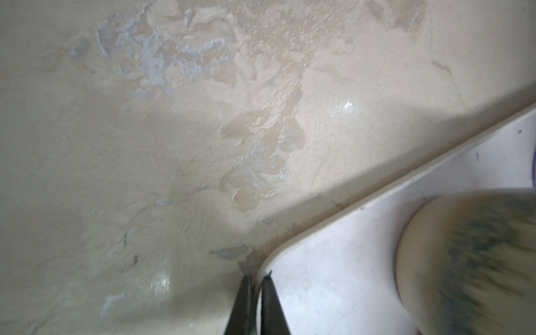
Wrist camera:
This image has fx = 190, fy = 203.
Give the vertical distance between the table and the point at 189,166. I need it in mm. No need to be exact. It's 0 millimeters up.
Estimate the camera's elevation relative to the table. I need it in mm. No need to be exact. It's 105 millimeters up.
